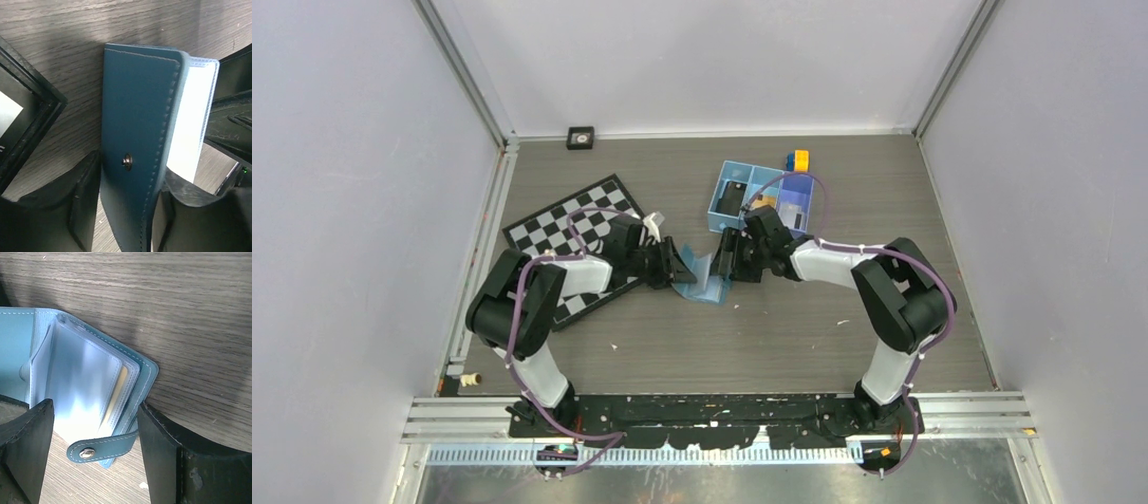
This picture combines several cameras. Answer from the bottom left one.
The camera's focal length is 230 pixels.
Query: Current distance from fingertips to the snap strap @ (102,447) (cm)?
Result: 2.8
